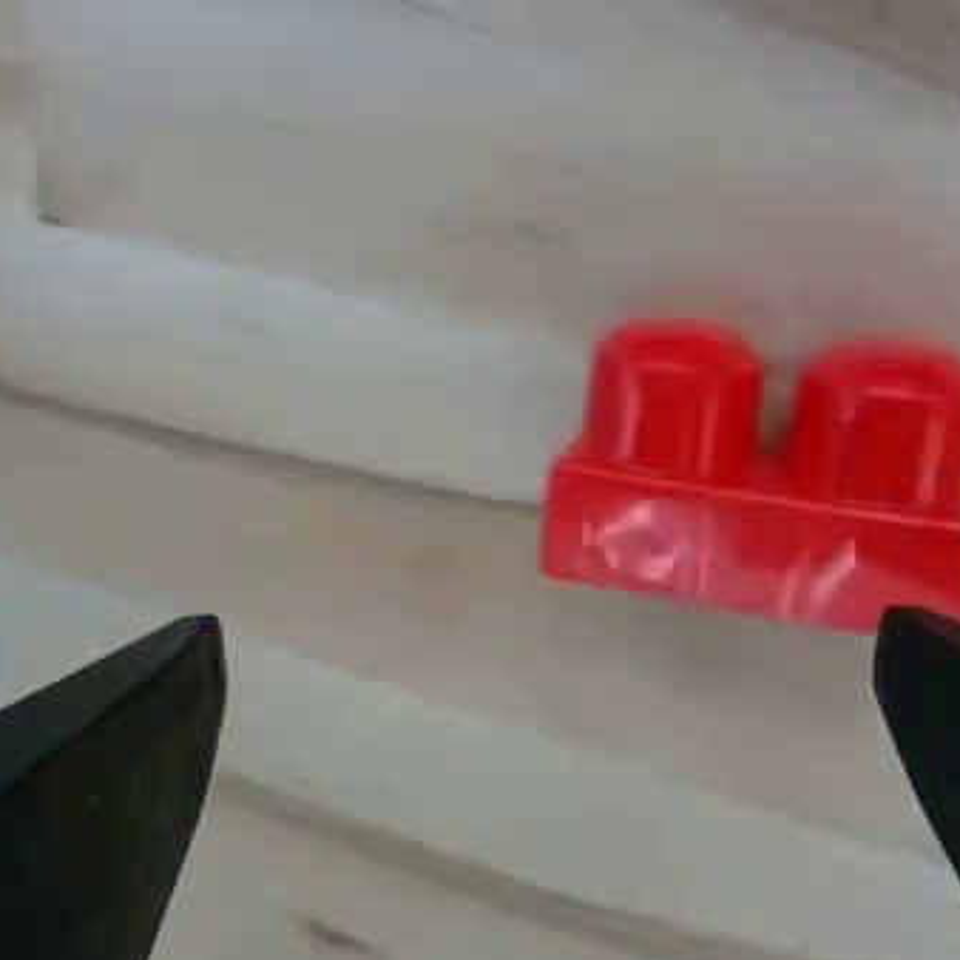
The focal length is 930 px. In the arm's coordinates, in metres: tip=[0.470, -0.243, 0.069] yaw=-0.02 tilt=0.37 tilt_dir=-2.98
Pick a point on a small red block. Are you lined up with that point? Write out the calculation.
Small red block: pixel (771, 487)
Going straight down, the gripper lands at: (644, 533)
Offset right in the picture ≈ 0.017 m
Offset up in the picture ≈ 0.006 m
Picture right, in the arm's axes = (cos(yaw), sin(yaw)) = (cos(-0.02), sin(-0.02)) = (1.000, -0.020)
Picture up, in the arm's axes = (-sin(yaw), cos(yaw)) = (0.020, 1.000)
Move = offset right × picture right + offset up × picture up = 0.017 × (1.000, -0.020) + 0.006 × (0.020, 1.000) = (0.017, 0.006) m
Target = tip + move = (0.470, -0.243) + (0.017, 0.006) = (0.487, -0.237) m
Distance to move = √(0.017² + 0.006²) = 0.018 m
Lined up (within 0.02 m)? 0.018 < 0.02, so yes
